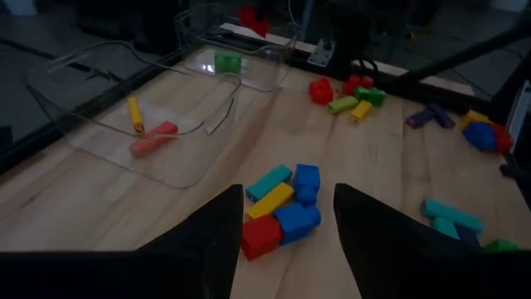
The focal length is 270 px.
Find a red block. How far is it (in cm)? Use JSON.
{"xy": [262, 229], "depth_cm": 30.8}
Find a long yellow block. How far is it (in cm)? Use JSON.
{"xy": [277, 198], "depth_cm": 36.3}
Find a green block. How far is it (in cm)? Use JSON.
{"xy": [500, 245], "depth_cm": 33.0}
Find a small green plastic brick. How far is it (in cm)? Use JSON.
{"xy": [345, 103], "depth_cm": 56.8}
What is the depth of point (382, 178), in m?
0.436
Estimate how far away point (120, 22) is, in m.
2.409
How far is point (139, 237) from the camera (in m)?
0.314
